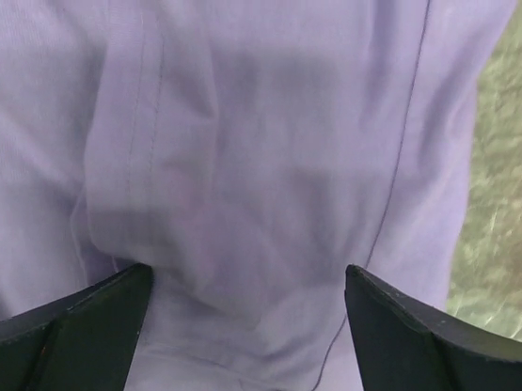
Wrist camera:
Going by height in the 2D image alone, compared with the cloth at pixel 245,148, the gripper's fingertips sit lower.
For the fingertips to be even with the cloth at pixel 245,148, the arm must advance 1.6 inches.
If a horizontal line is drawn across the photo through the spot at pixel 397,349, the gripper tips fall above it.
